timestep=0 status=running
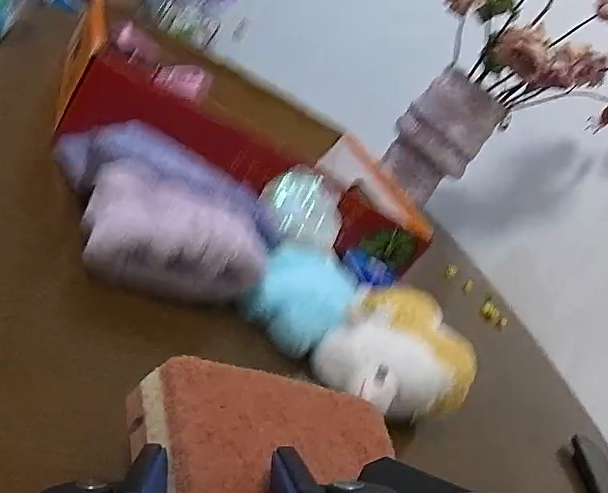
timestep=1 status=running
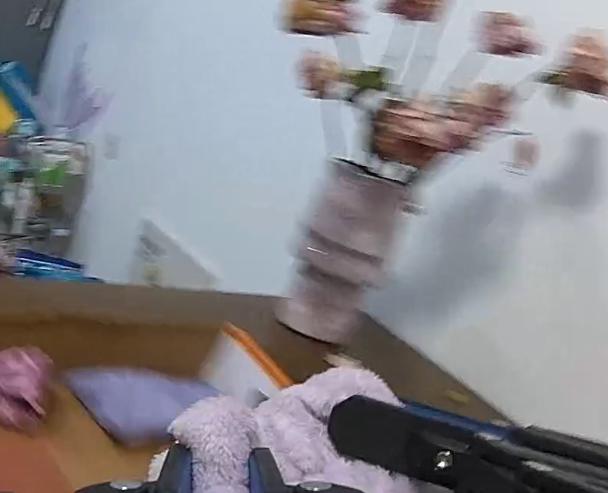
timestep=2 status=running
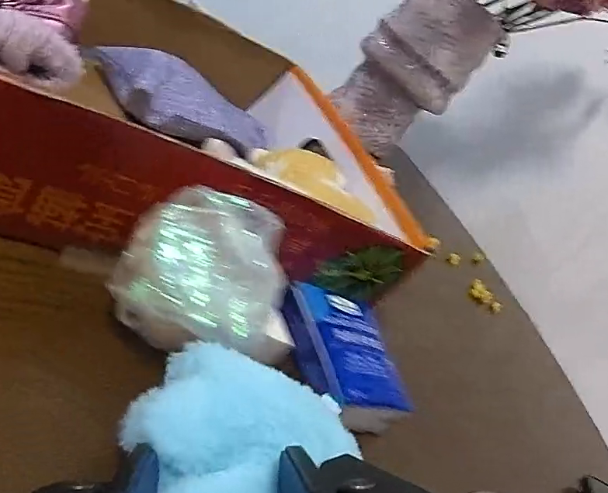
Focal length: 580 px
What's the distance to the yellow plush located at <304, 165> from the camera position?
~13.6 in
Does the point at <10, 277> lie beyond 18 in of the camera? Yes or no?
No
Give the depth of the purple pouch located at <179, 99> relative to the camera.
~13.7 in
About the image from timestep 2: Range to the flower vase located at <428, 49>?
~25.4 in
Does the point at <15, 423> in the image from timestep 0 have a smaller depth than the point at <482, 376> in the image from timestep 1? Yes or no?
Yes
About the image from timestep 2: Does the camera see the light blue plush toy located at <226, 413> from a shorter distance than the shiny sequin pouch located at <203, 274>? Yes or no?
Yes
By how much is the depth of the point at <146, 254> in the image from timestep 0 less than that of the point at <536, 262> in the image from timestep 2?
19.1 in
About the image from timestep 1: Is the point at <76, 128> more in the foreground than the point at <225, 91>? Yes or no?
No
